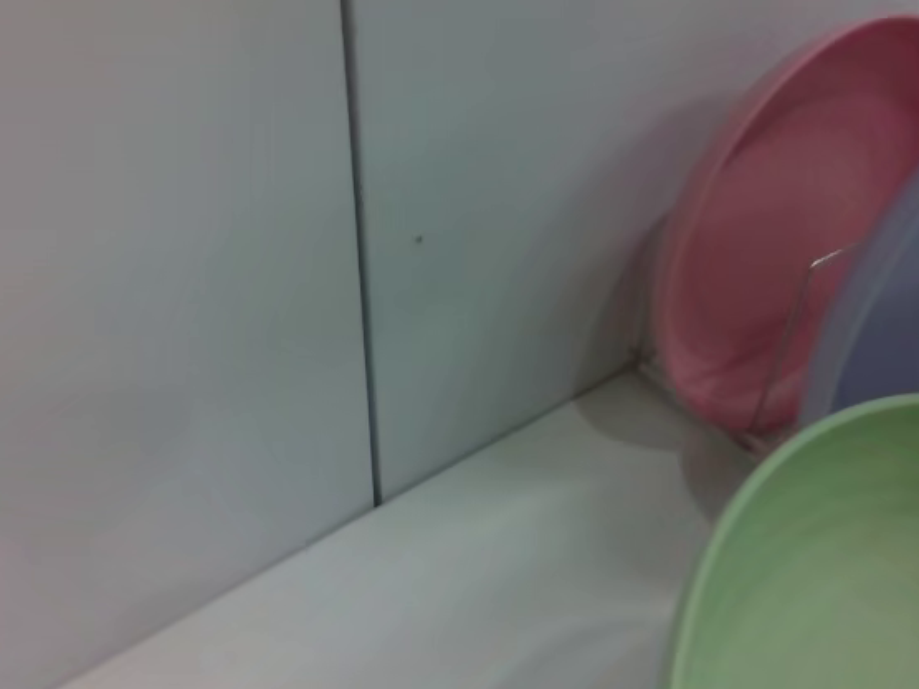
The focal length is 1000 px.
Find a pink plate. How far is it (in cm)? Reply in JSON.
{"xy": [776, 260], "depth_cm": 48.9}
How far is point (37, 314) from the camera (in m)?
0.324
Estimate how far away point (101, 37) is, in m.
0.294
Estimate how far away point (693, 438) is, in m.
0.506
